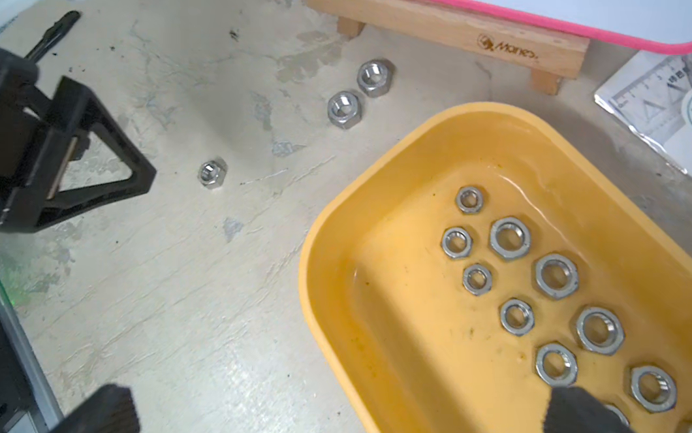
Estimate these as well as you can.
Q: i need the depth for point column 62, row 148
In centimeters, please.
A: ~19.8 cm.
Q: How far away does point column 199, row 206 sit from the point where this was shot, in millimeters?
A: ~357 mm.
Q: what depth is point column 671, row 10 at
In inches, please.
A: ~8.8 in.
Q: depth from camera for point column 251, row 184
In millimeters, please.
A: ~351 mm.
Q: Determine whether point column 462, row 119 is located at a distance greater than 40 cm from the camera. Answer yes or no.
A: No.
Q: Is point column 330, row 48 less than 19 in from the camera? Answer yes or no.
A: Yes.
